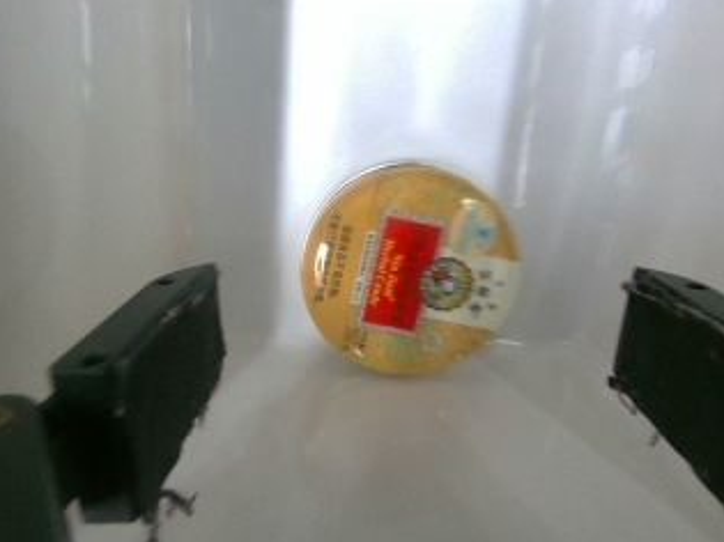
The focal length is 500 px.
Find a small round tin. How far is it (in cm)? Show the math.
Position in the image: (410, 269)
Endpoints: (313, 316), (504, 221)
Apparent size = sqrt((504 - 313)^2 + (316 - 221)^2) = 213 px
Real size ≈ 7.9 cm
Depth = focal length * real size / apparent size = 500 * 7.9 / 213 = 18.5 cm
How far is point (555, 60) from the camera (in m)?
0.17
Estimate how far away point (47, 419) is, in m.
0.06
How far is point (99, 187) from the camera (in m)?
0.17
